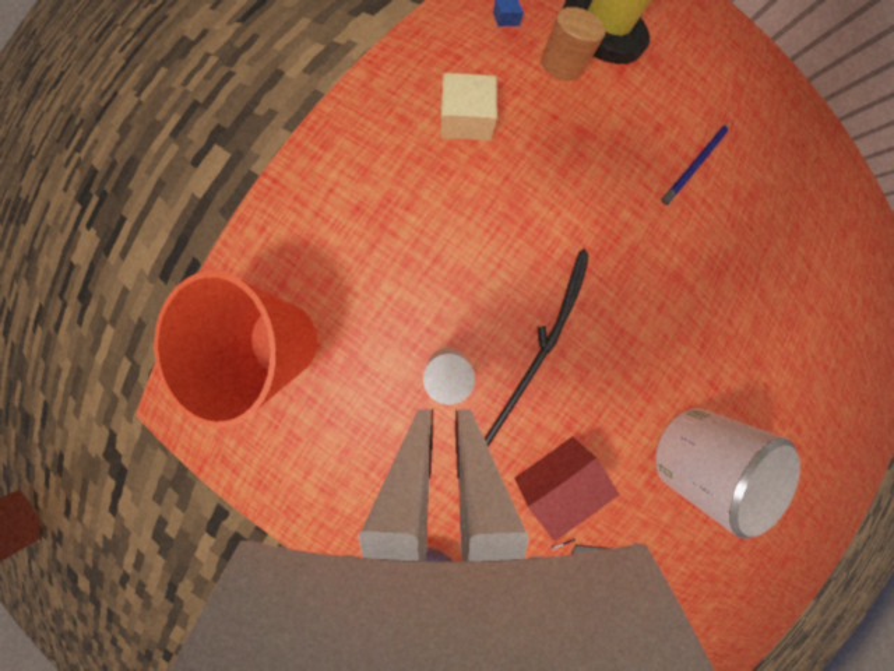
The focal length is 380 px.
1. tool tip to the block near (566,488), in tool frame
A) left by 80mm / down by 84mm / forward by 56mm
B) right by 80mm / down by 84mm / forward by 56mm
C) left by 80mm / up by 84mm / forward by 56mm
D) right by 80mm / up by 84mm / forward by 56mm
B)
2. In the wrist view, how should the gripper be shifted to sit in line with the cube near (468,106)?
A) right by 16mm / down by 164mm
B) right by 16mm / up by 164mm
B)
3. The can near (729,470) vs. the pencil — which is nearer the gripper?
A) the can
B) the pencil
A)
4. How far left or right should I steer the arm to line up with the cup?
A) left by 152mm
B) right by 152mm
A)
